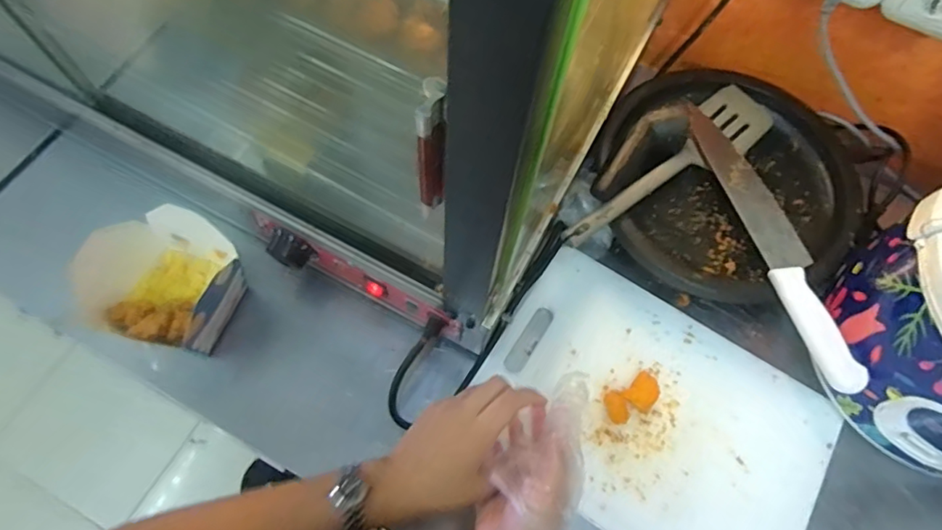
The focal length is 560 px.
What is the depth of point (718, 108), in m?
0.607
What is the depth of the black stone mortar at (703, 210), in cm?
65.2
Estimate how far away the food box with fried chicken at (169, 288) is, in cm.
55.5
